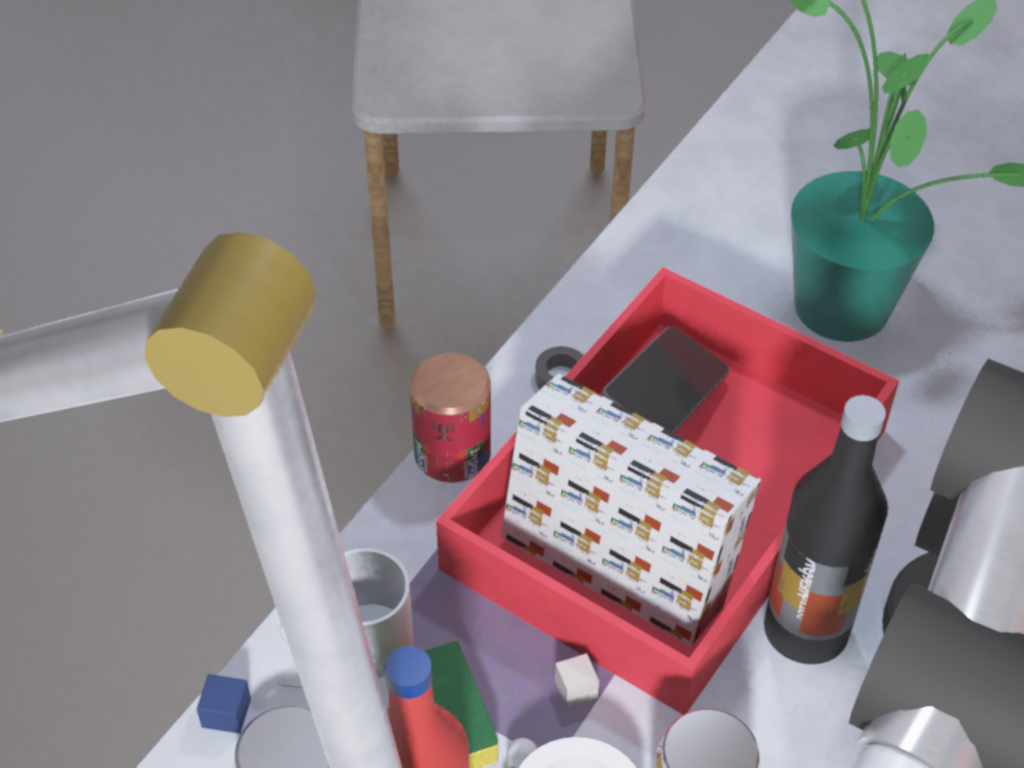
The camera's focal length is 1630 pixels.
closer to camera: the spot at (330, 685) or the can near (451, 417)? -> the spot at (330, 685)
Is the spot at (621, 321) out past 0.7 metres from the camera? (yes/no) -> yes
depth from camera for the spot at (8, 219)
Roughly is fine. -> 2.9 metres
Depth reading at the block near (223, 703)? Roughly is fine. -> 1.3 metres
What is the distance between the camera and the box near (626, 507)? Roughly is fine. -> 1.4 metres
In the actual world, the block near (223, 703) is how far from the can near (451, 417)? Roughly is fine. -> 0.3 metres
